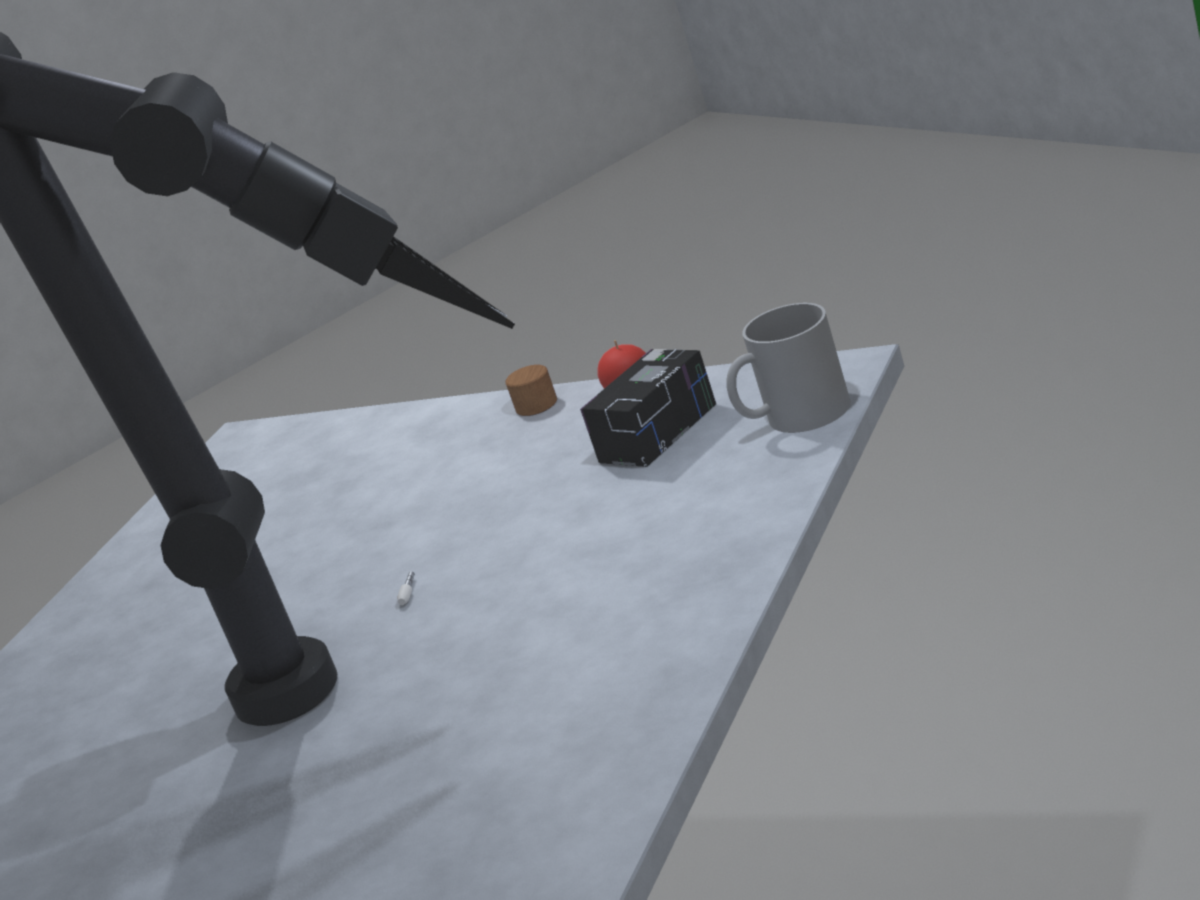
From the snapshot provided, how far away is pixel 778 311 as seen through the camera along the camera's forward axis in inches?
83.85

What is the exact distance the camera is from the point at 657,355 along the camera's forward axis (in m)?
2.211

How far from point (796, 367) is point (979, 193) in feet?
9.742

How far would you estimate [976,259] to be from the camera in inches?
179.91

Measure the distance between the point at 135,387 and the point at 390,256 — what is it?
26.9 centimetres

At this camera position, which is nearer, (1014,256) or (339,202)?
(339,202)

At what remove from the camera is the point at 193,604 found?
2.175 metres

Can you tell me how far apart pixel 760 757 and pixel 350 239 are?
1.693 meters

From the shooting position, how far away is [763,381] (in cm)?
209.3

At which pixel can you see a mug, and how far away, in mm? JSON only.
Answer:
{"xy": [792, 369], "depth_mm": 2068}

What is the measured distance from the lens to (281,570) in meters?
2.183

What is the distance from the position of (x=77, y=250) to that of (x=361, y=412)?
2.610 ft

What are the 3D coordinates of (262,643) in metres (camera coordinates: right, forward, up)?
(-0.306, 1.884, -0.176)

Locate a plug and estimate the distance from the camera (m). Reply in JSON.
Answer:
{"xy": [405, 589], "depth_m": 2.034}

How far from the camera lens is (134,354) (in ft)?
5.805

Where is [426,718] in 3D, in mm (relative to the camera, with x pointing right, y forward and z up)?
(-153, 1830, -237)

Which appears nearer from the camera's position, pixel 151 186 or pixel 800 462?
pixel 151 186

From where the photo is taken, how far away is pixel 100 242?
5.078m

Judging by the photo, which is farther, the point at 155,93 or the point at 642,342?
the point at 642,342
